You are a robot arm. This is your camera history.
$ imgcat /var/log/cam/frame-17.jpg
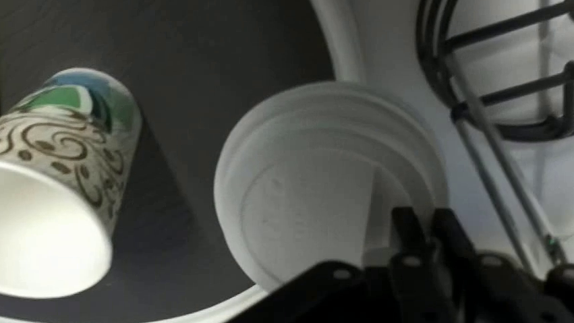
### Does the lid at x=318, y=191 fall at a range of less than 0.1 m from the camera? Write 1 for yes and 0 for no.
0

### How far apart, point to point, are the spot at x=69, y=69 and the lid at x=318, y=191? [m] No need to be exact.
The distance separating the spot at x=69, y=69 and the lid at x=318, y=191 is roughly 0.22 m.

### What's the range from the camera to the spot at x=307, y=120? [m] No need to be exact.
The range from the camera to the spot at x=307, y=120 is 0.16 m.

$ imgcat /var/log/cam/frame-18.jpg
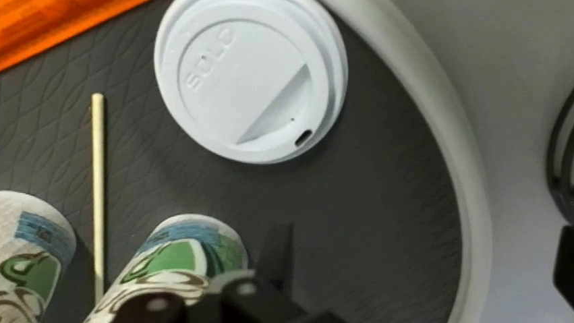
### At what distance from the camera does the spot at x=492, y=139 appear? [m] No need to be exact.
The spot at x=492, y=139 lies at roughly 0.27 m from the camera.

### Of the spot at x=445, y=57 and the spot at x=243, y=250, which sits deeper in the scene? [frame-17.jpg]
Of the pair the spot at x=445, y=57 and the spot at x=243, y=250, the one farther out is the spot at x=445, y=57.

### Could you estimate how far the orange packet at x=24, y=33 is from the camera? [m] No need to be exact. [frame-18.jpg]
The camera is separated from the orange packet at x=24, y=33 by 0.25 m.

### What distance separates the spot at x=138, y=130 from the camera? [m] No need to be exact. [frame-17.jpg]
In camera coordinates, the spot at x=138, y=130 has a depth of 0.32 m.

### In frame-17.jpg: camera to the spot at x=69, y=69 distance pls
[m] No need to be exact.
The scene depth at the spot at x=69, y=69 is 0.32 m.

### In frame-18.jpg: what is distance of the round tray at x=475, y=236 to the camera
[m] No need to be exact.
The distance between the lens and the round tray at x=475, y=236 is 0.27 m.

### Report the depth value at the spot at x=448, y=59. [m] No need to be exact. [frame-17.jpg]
The estimated depth of the spot at x=448, y=59 from the camera is 0.29 m.

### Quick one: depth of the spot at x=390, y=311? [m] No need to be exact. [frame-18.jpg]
By my estimate, the spot at x=390, y=311 is 0.32 m from the camera.

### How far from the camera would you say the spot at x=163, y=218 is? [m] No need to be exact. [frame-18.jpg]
In camera coordinates, the spot at x=163, y=218 has a depth of 0.30 m.

